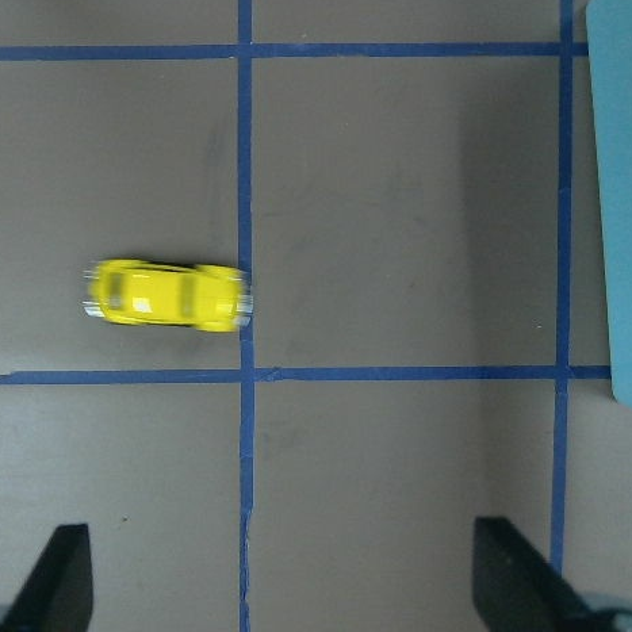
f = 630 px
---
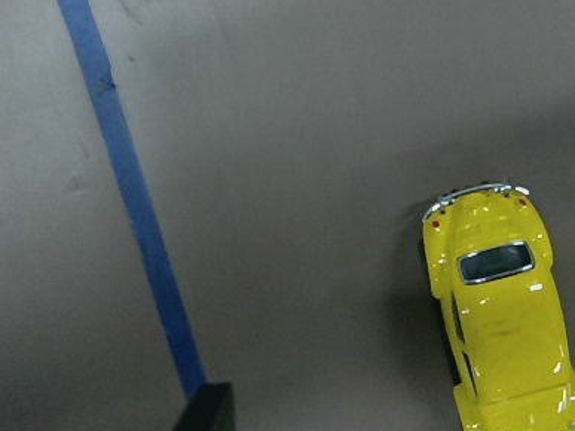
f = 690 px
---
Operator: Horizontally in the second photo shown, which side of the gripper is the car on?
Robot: right
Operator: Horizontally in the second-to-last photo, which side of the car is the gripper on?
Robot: right
